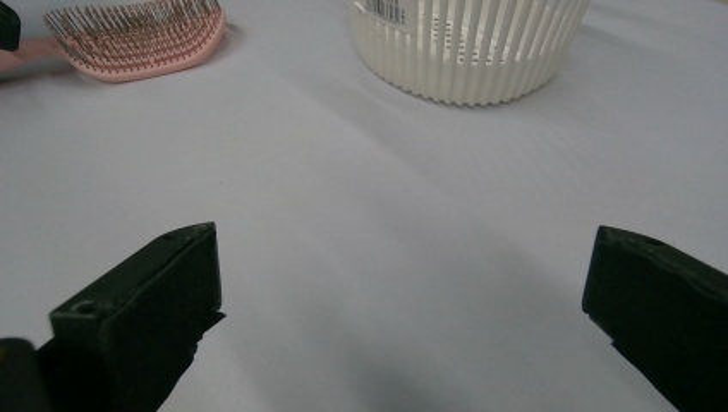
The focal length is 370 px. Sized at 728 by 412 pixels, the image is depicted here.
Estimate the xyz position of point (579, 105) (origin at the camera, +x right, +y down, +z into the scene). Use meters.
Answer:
(0.132, -0.061, 0.226)

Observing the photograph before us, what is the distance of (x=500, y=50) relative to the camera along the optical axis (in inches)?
7.80

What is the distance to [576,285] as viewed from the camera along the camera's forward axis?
157 millimetres

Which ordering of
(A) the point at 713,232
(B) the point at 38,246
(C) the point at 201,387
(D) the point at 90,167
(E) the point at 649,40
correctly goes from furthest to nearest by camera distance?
(E) the point at 649,40
(D) the point at 90,167
(B) the point at 38,246
(A) the point at 713,232
(C) the point at 201,387

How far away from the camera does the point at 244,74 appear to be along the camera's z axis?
27.1 centimetres

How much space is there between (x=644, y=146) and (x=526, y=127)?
0.203 feet

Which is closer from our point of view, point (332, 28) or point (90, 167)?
point (90, 167)

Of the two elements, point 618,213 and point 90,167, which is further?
point 90,167

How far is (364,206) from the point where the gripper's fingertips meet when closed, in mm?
79

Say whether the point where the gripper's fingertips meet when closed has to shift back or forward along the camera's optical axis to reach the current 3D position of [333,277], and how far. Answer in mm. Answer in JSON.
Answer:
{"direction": "forward", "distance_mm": 56}

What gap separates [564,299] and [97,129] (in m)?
0.290

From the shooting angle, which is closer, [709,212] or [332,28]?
[709,212]

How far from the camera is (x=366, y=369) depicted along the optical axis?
0.143 m

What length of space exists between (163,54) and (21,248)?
162mm

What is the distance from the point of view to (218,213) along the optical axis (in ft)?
0.640

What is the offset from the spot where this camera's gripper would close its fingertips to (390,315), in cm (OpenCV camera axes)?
(0.2, 3.9, 4.3)

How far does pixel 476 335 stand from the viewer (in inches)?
5.83

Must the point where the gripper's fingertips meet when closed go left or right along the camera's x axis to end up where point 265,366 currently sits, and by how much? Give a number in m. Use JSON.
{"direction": "left", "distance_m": 0.048}

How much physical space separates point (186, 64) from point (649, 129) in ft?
1.018

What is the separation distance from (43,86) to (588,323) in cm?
38.4

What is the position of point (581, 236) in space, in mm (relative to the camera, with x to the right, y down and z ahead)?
(101, 14, 171)

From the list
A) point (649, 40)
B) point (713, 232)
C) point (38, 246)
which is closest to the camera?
point (713, 232)

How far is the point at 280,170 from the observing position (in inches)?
8.28

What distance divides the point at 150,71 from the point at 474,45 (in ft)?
0.757

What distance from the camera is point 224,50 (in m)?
0.295

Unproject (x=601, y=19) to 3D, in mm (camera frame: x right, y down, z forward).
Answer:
(182, -142, 282)

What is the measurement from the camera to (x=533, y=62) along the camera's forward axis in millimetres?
209
